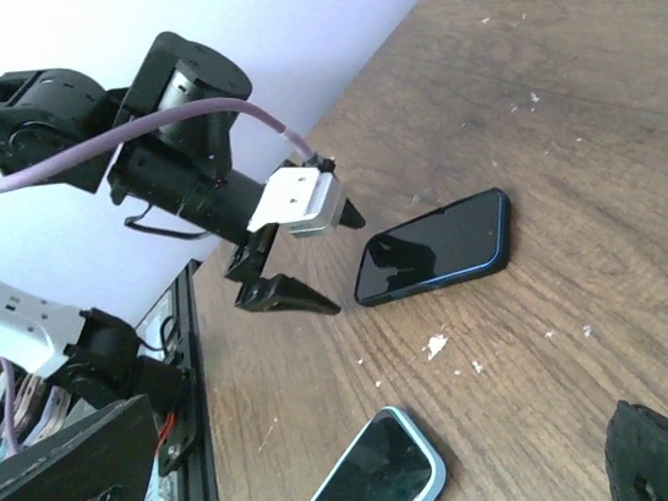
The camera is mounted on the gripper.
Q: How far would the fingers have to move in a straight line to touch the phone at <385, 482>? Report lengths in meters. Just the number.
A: 0.237
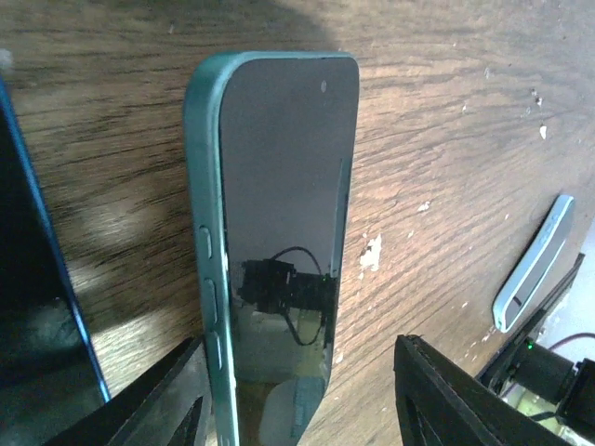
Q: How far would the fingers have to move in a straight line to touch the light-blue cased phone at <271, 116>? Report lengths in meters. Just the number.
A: 0.061
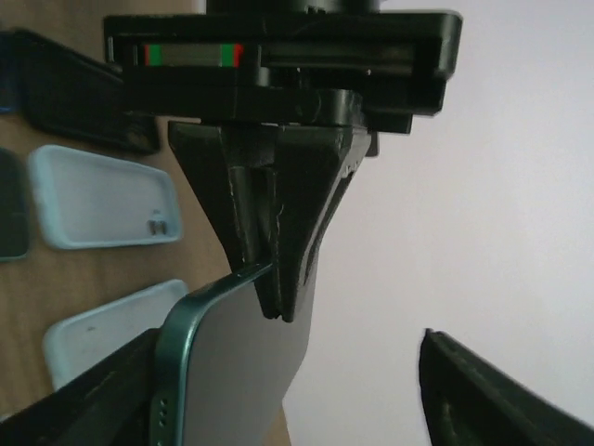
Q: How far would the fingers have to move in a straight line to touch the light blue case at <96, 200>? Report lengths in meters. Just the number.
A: 0.264
